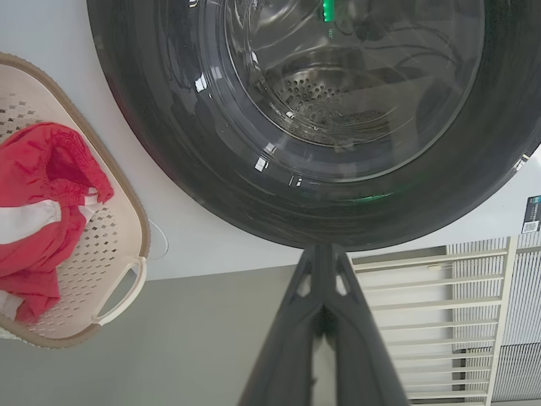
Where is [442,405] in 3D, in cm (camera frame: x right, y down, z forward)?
(139.5, 166.6, 235.3)

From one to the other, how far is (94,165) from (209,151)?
17.2 cm

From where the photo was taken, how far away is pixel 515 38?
0.299 m

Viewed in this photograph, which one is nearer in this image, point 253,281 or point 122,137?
point 122,137

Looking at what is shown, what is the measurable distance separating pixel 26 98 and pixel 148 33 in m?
0.189

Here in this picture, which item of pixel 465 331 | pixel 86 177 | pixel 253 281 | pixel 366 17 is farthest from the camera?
pixel 465 331

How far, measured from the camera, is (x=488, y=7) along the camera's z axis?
30.3 centimetres

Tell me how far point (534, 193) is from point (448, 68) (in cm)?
22.7

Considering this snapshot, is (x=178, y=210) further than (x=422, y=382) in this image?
No

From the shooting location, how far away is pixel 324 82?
432 millimetres

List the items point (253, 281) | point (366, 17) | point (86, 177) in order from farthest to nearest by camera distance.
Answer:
point (253, 281) > point (86, 177) > point (366, 17)

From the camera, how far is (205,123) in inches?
16.94

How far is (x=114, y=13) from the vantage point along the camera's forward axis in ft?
1.207

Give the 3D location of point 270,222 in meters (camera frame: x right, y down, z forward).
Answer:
(0.003, 0.029, 0.473)

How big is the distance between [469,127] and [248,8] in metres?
0.298

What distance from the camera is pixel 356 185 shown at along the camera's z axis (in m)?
0.432

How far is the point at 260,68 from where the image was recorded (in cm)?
44.3

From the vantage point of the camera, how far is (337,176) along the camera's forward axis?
0.448 metres

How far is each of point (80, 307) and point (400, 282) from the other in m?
1.777

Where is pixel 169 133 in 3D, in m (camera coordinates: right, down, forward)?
(-0.120, -0.084, 0.431)

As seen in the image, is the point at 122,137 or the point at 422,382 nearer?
the point at 122,137

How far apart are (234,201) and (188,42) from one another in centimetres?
19.7

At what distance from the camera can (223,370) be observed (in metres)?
0.918
